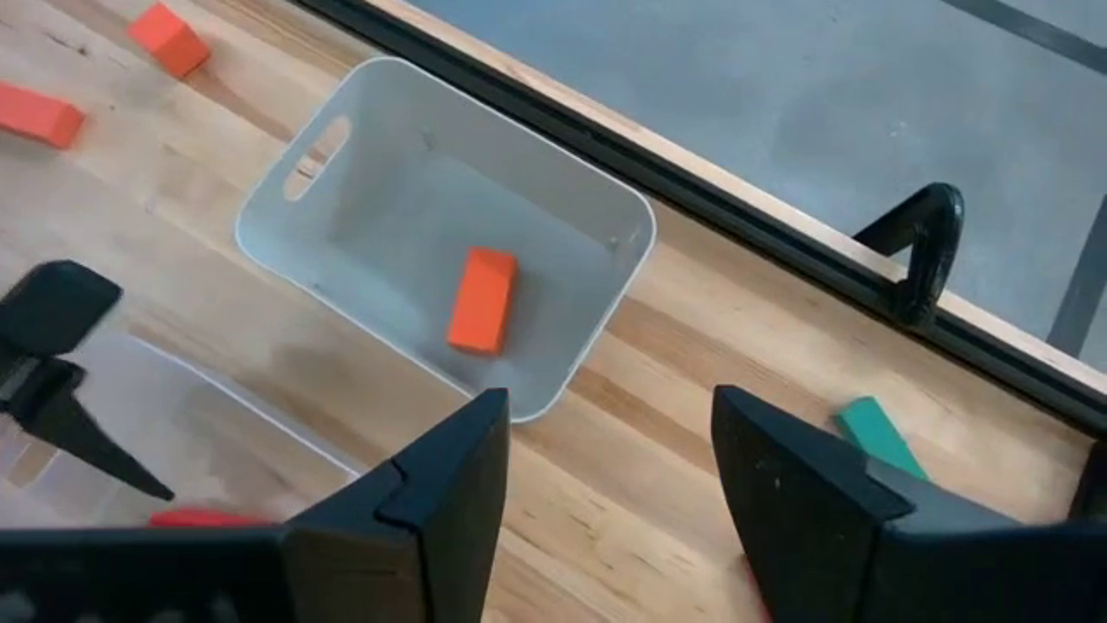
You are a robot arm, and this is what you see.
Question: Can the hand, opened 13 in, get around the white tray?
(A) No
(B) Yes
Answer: (B) Yes

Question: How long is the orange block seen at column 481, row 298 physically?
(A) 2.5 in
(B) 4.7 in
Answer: (A) 2.5 in

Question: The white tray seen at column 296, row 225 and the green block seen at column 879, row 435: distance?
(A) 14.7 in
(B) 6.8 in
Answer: (A) 14.7 in

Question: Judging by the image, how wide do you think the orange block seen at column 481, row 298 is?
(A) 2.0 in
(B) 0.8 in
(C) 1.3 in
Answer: (C) 1.3 in

